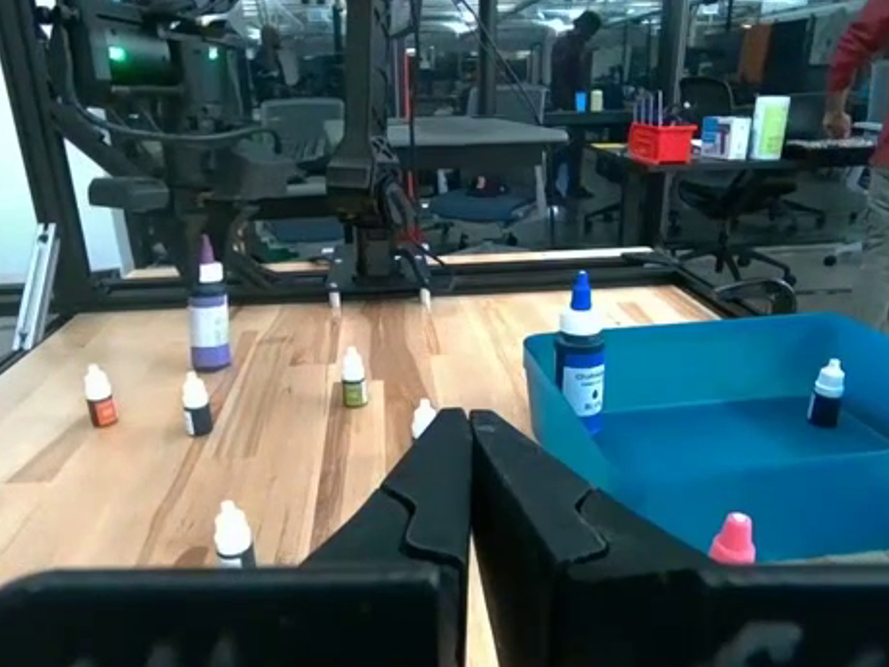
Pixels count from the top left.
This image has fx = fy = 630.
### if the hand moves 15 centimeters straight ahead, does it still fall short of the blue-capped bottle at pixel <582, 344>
yes

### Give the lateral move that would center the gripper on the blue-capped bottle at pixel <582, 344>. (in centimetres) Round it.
right by 11 centimeters

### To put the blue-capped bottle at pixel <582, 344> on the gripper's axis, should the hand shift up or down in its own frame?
down

